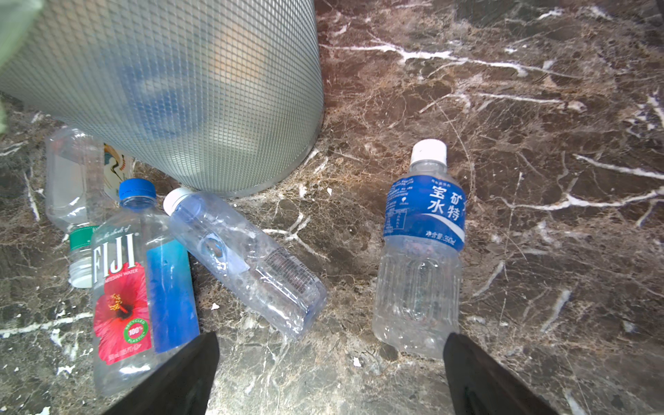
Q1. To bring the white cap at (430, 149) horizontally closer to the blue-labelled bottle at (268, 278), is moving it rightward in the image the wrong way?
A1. Yes.

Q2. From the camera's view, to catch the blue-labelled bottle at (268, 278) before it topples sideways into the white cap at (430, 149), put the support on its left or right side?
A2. Right.

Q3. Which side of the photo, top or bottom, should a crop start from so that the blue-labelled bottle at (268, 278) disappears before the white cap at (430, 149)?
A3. Bottom.

